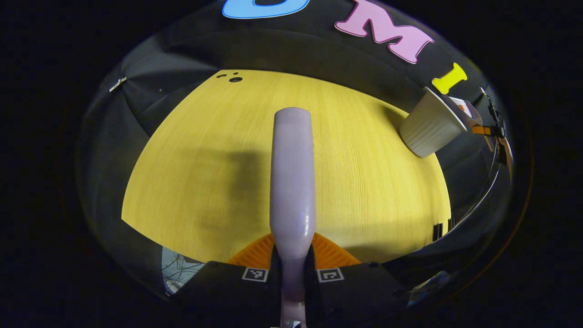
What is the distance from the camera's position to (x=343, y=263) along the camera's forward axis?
0.08 meters

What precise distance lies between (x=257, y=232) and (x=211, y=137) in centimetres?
26.1

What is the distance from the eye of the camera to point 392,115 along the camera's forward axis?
539 mm

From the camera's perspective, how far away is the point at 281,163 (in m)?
0.12

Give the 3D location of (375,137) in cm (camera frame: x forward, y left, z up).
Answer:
(41.6, -27.7, 10.7)

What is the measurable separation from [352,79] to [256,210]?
2.306ft

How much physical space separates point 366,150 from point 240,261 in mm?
413

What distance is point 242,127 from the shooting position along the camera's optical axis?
1.114ft

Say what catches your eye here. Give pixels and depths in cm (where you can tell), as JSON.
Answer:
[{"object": "pale lilac broom", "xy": [292, 172], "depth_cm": 11.3}, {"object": "dustpan", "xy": [464, 109]}, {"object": "yellow wooden desktop", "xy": [204, 150], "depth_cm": 28.7}, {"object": "bin", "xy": [430, 125]}]

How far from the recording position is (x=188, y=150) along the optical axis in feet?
0.91

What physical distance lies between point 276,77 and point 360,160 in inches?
20.16

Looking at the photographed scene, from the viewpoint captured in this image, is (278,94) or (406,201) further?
(278,94)

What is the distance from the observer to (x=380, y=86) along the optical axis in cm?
50.8

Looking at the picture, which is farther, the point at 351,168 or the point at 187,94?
the point at 187,94

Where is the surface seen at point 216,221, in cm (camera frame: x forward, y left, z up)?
(22.0, 13.5, -11.2)

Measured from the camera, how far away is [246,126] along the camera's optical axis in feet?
1.13

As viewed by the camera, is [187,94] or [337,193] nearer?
[337,193]

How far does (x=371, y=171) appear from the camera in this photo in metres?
0.34
